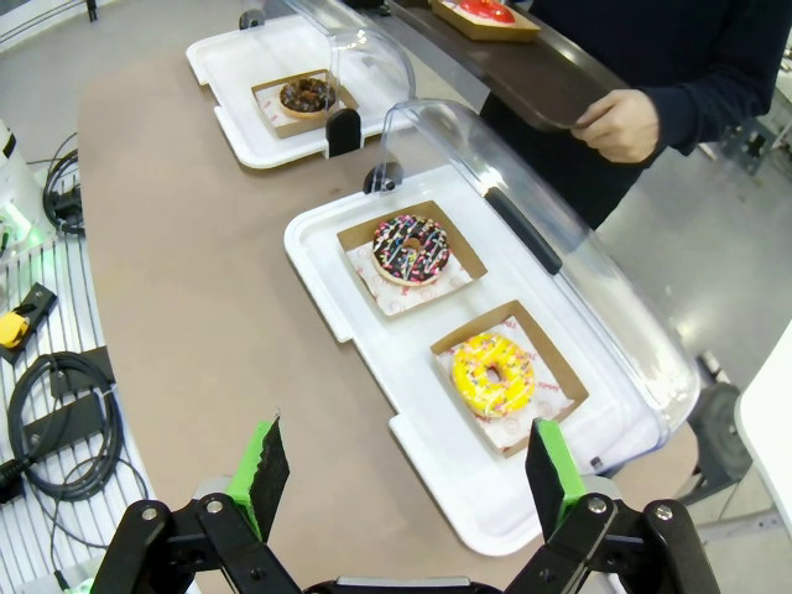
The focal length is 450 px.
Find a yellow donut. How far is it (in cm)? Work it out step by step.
Position in the image: (488, 352)
Endpoints: (475, 337), (512, 411)
Apparent span = sqrt((512 - 475)**2 + (411 - 337)**2) = 83 px
True span ~ 8.9 cm
Depth = focal length * true span / apparent span = 450 * 8.9 / 83 = 48.3 cm
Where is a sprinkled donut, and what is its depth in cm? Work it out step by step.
Position in the image: (411, 254)
Endpoints: (373, 250), (449, 250)
Apparent span = 449 - 373 = 76 px
True span ~ 9.1 cm
Depth = focal length * true span / apparent span = 450 * 9.1 / 76 = 53.9 cm
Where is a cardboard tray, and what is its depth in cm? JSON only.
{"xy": [571, 384], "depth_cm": 47.9}
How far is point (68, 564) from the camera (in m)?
0.424
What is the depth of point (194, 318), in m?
0.489
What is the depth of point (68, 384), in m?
0.546
